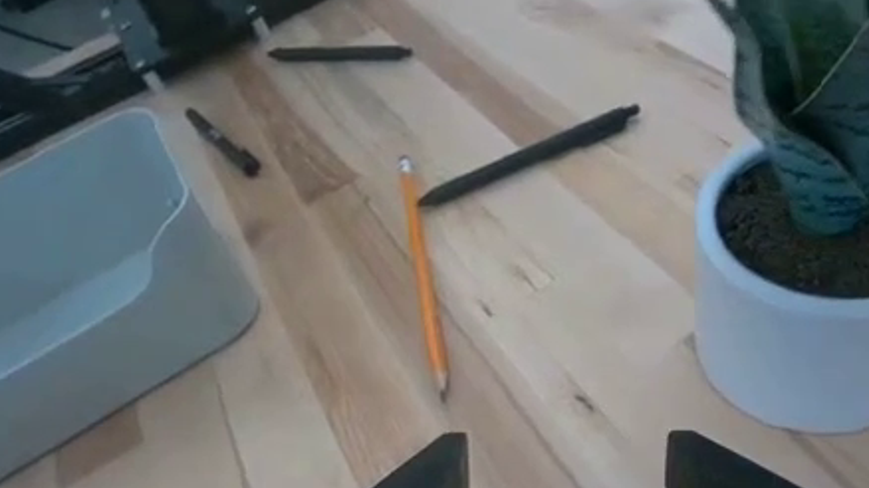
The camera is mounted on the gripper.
From the wrist cam's viewpoint, getting the tool on the black pen at [608, 123] means going up.
Measured left/right from the fingertips, the pencil at [435, 346] sits 5 cm left.
The image puts the black pen at [608, 123] at a depth of 39 cm.
Measured against the claw, the white pot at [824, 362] lies right.
The range from the camera to the pencil at [435, 346] is 32 cm.
